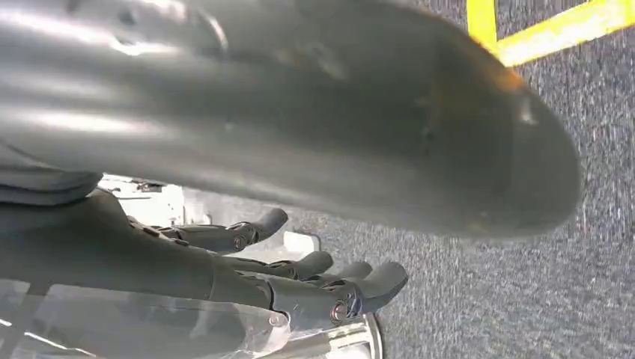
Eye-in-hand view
(1) What depth would a depth sensor at the camera report for point (551, 288)?
Solution: roughly 0.522 m
(2) Give an estimate of the distance between point (585, 242) and point (547, 307).
Solution: roughly 0.126 m
(3) If I drew a straight line from point (592, 106) to point (593, 273), how long would it be?
Solution: roughly 0.247 m
(4) Give the depth of point (284, 241) relative to the camera.
Solution: roughly 1.433 m
